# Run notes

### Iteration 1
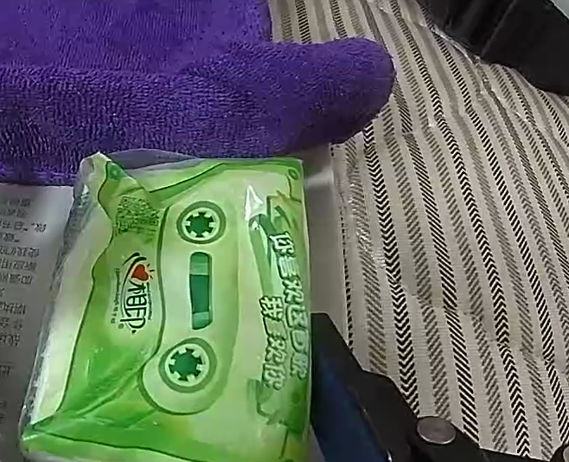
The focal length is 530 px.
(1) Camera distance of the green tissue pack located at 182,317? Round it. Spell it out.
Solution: nine centimetres
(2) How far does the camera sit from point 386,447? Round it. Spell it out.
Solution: eight centimetres
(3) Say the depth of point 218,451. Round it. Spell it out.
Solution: eight centimetres

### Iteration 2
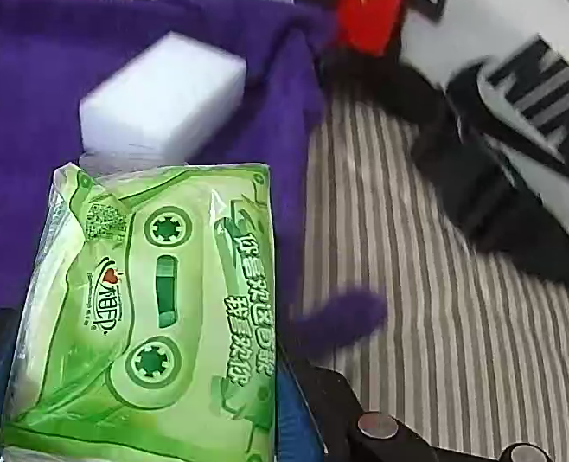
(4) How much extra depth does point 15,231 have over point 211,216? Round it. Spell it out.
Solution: eleven centimetres
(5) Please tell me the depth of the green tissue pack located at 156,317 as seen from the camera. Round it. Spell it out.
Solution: ten centimetres
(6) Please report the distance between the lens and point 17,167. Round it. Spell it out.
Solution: twenty-four centimetres
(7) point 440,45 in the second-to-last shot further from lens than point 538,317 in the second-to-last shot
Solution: yes

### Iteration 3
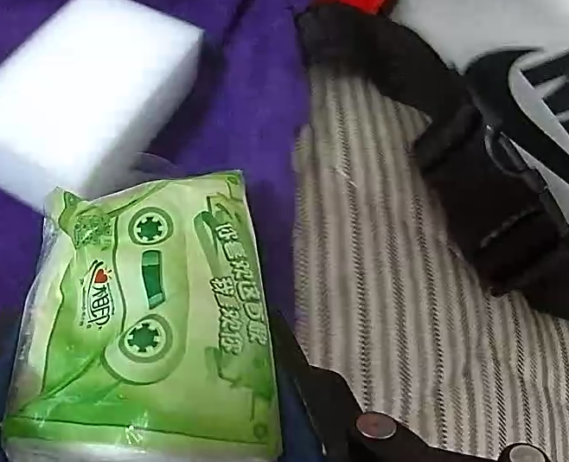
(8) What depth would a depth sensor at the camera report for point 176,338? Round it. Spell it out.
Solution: ten centimetres

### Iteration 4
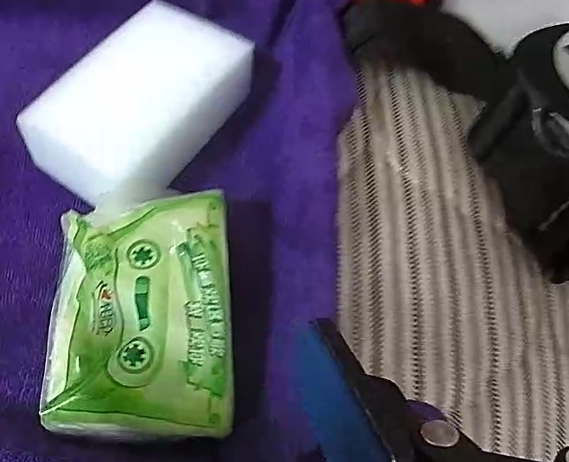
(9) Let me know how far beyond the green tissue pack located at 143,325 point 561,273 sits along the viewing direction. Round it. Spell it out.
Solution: six centimetres
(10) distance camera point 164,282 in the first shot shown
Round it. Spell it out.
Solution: ten centimetres
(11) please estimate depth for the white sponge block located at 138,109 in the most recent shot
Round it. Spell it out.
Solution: seventeen centimetres
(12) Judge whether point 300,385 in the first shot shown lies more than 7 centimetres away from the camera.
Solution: yes
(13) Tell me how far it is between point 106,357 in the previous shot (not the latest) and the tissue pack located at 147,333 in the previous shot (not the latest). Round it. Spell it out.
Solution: one centimetre
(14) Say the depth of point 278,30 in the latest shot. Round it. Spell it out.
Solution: twenty-two centimetres
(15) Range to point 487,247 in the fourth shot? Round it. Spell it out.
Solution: twenty-one centimetres
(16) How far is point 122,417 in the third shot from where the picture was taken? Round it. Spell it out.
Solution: nine centimetres
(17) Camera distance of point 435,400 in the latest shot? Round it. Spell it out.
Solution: eighteen centimetres
